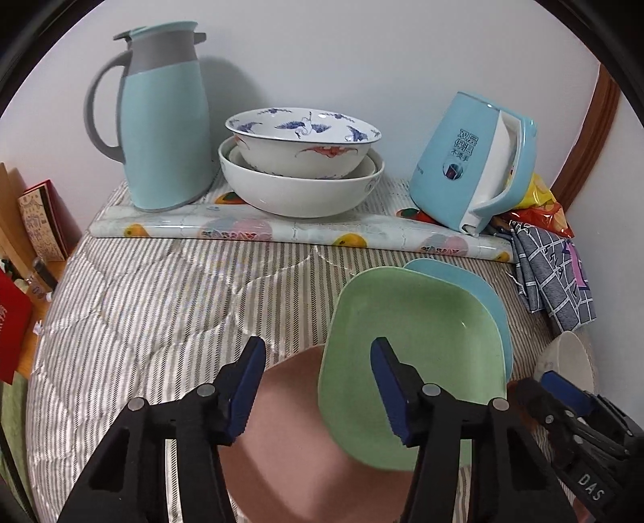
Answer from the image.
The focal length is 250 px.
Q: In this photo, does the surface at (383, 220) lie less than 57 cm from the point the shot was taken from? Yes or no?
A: yes
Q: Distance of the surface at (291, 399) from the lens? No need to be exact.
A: 16 cm
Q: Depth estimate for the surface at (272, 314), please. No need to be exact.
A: 21 cm
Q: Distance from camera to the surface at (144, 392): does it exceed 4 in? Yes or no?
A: yes
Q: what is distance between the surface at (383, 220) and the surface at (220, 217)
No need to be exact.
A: 19 cm
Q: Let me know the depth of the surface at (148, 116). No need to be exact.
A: 17 cm
